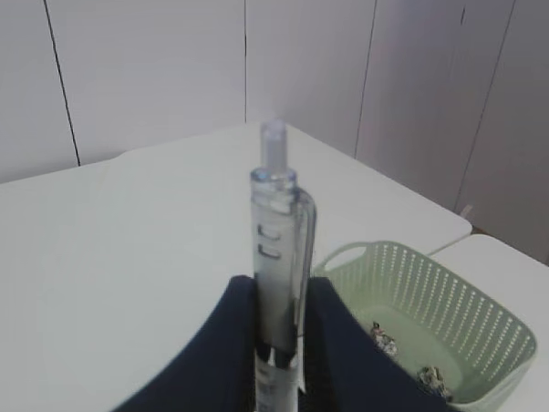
### what depth is the basket at (435, 324) at
Give it in cm. Tell me briefly.
I'd estimate 54 cm.

### How far does the camera sit from the pen at (281, 262) in cm? Tell me briefly.
10 cm.

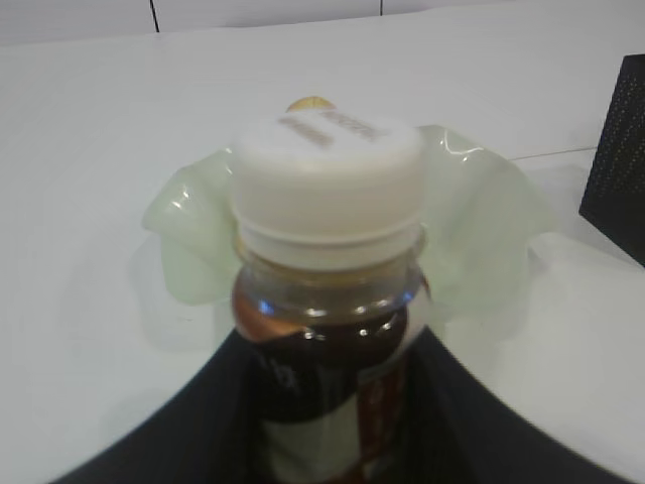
### what depth is the pen holder at (617, 161) at
Give it in cm. Tell me briefly.
I'd estimate 30 cm.

### How far does the camera sit from the plate at (475, 231) in cm? Tell me briefly.
29 cm.

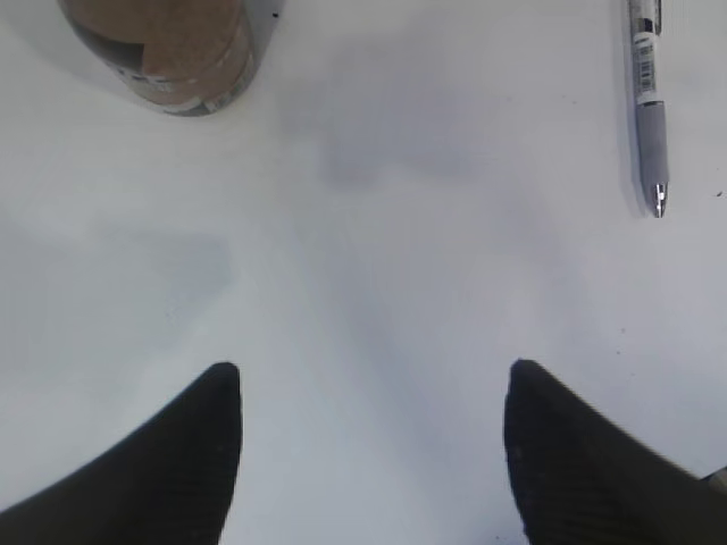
### what depth is the coffee at (170, 52) at
Give it in cm. Tell me briefly.
I'd estimate 18 cm.

### How far does the camera sit from the point at (611, 35) in cm? Tell me briefly.
28 cm.

